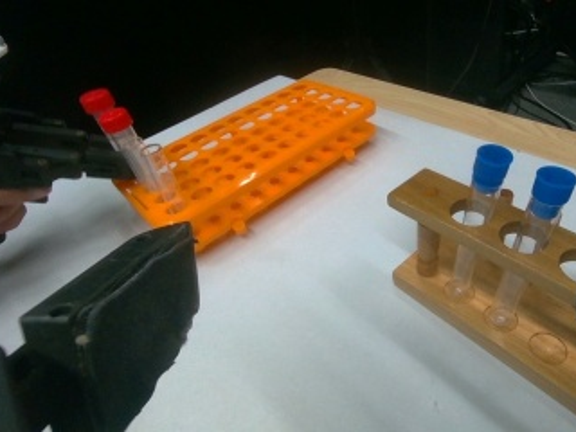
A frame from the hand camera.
(1) Could you tell me the width of the ribbed blue plastic cap at (494,157)?
(A) 0.024 m
(B) 0.014 m
Solution: (B)
(2) Estimate the camera's range to the red cap at (116,121).
(A) 0.500 m
(B) 0.285 m
(C) 0.163 m
(D) 0.876 m
Solution: (B)
(3) I need the length of the ribbed blue plastic cap at (494,157).
(A) 0.035 m
(B) 0.022 m
Solution: (B)
(4) If I'm looking through this camera, how far away is the ribbed blue plastic cap at (494,157)?
(A) 0.176 m
(B) 0.075 m
(C) 0.115 m
(D) 0.049 m
Solution: (A)
